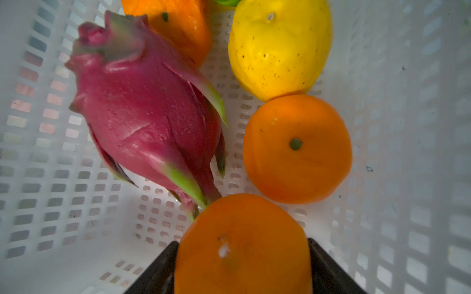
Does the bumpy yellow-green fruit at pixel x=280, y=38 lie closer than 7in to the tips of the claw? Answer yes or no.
yes
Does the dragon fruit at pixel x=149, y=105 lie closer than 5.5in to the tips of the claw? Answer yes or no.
yes
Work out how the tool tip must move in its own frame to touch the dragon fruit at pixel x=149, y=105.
left 1.7in / up 2.8in / forward 0.9in
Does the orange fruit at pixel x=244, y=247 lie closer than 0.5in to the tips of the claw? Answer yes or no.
no
